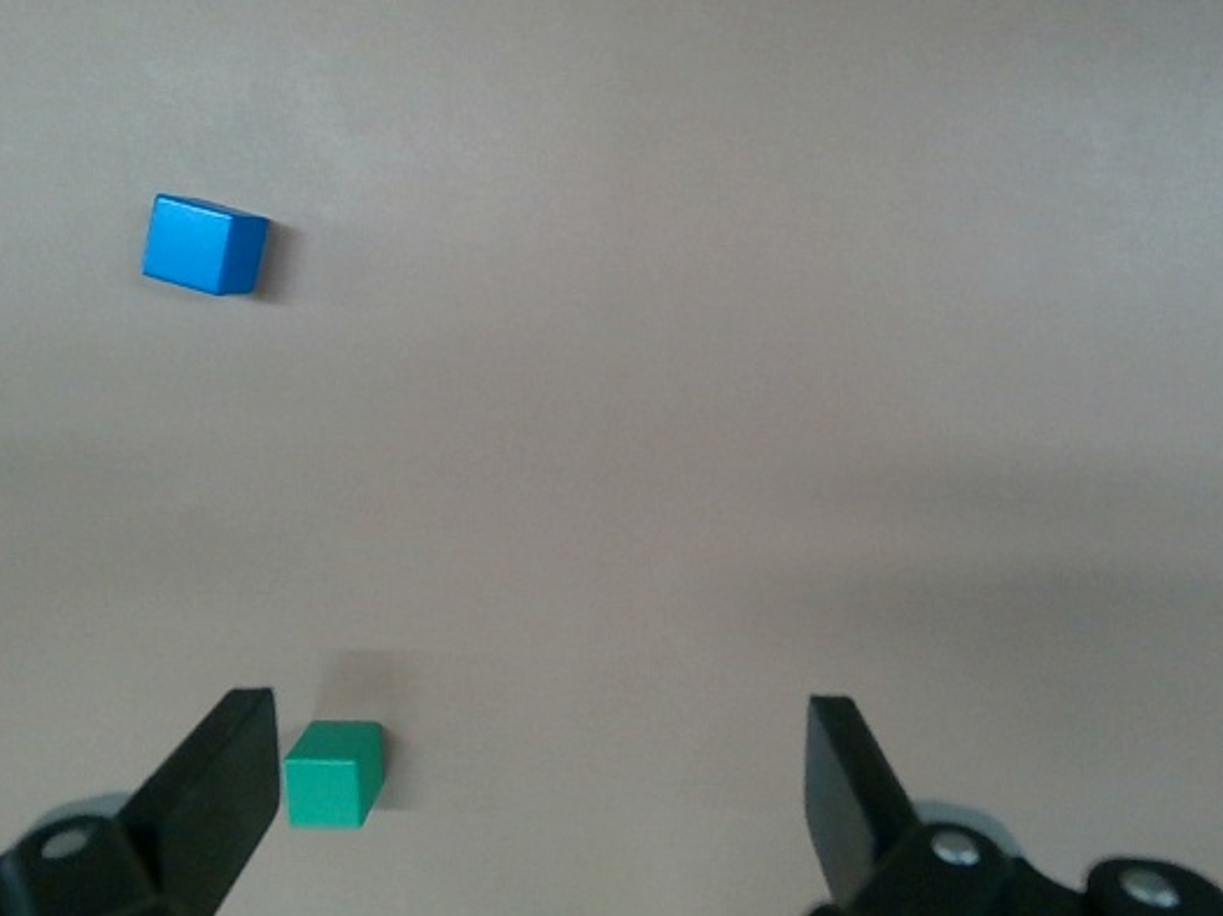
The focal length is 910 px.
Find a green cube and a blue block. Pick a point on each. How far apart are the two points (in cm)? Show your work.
Green cube: pixel (334, 767), depth ≈ 57.8 cm
Blue block: pixel (203, 245), depth ≈ 53.4 cm
Gap across the image ≈ 33.6 cm
Depth gap = 57.8 − 53.4 = 4.4 cm
Total distance = √(gap across the image² + depth gap²) = √(33.6² + 4.4²) = 33.9 cm
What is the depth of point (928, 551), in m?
0.59
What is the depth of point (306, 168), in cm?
57.3
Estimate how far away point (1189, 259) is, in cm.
55.6
